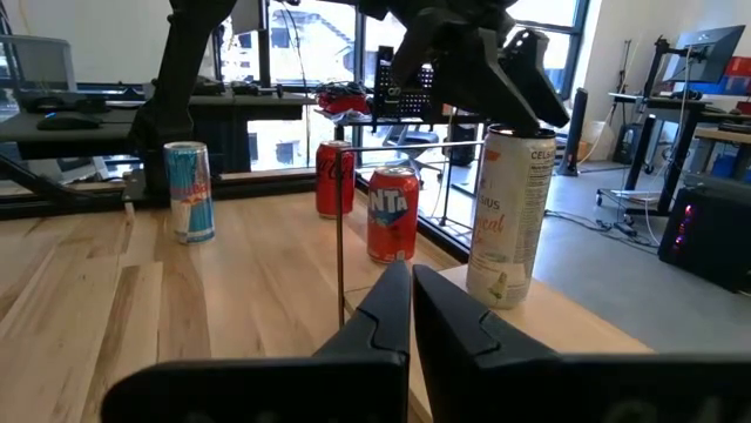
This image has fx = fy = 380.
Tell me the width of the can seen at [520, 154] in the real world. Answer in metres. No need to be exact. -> 0.05 meters.
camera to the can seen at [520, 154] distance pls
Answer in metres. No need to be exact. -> 0.29 meters.
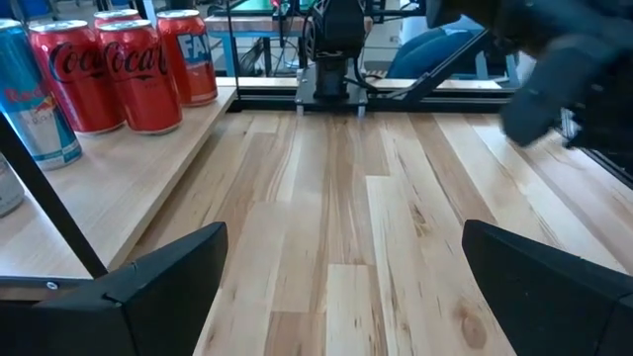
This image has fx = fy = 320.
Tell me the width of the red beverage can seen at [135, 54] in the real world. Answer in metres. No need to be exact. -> 0.06 meters.
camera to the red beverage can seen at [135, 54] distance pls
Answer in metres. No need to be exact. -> 0.34 meters.
